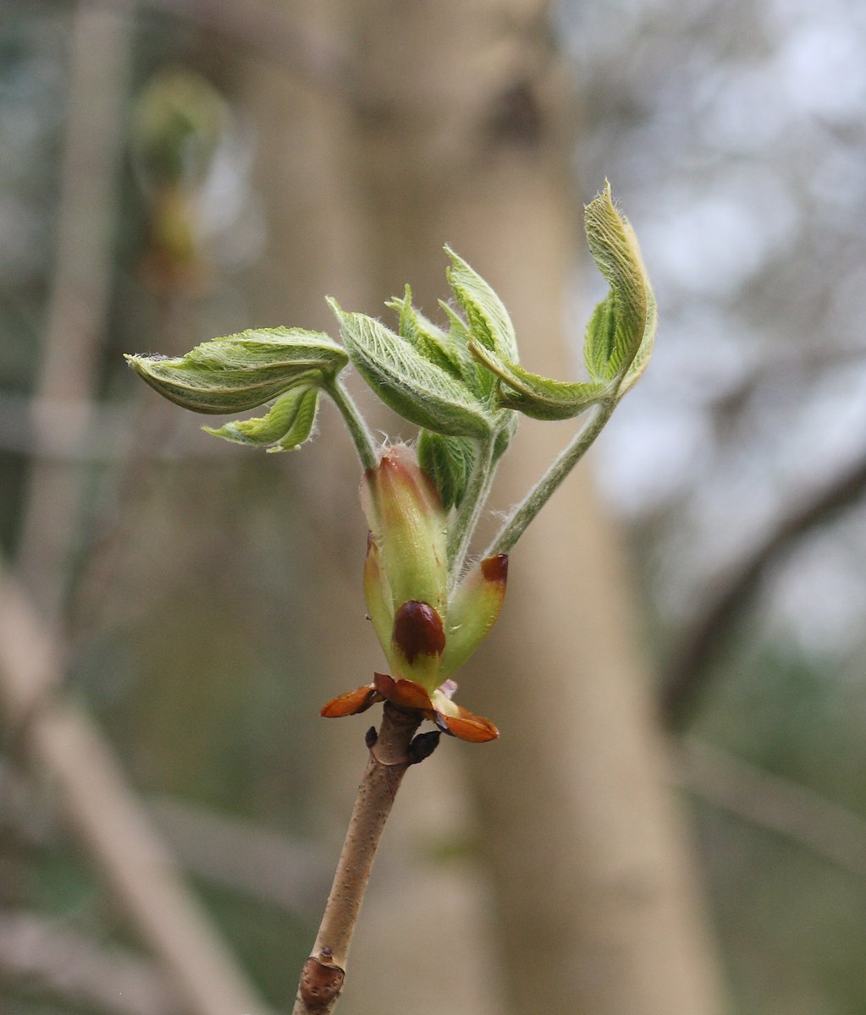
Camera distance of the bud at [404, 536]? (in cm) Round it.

23 cm

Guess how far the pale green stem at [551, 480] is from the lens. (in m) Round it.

0.22 m

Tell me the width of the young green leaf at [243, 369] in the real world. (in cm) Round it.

1 cm

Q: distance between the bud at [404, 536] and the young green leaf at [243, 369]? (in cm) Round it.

3 cm

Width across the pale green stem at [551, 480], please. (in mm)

2 mm

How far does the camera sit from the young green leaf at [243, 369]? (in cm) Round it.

23 cm

